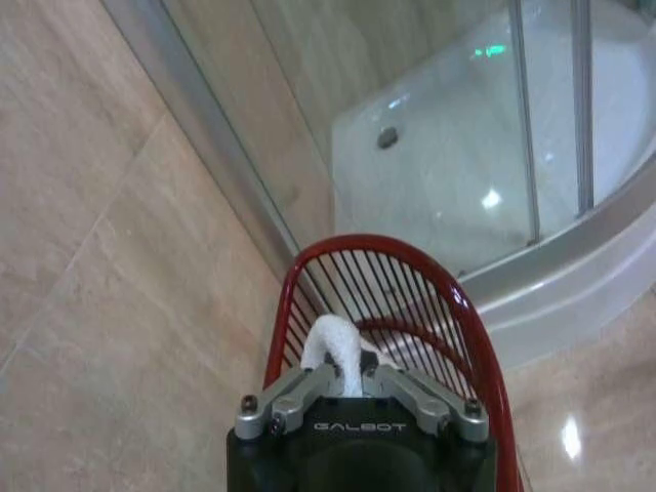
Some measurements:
- The spot at pixel (x=261, y=205) and the spot at pixel (x=570, y=309): which of them is farther from the lens?
- The spot at pixel (x=570, y=309) is the more distant one.
- Which object, the hamper @ (x=411, y=308) or the spot at pixel (x=135, y=458), has more distance to the camera?
- The hamper @ (x=411, y=308).
- Please identify which of the spot at pixel (x=168, y=332) and the spot at pixel (x=40, y=415) is nearest the camera.
- The spot at pixel (x=40, y=415), it seems.
- How far does the spot at pixel (x=4, y=262) lie from the point of view of this shot?
- Its depth is about 7.2 in.
